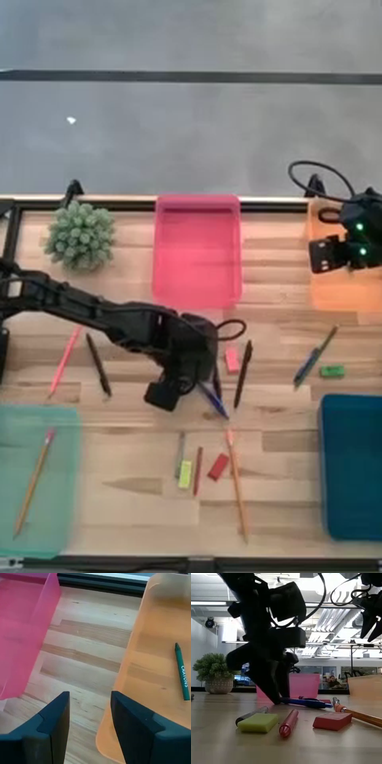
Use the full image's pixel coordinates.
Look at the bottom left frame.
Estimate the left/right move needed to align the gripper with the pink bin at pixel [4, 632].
left by 0.161 m
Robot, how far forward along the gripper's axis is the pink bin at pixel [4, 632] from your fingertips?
about 0.272 m
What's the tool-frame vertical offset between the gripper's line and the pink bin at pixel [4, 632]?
up by 0.001 m
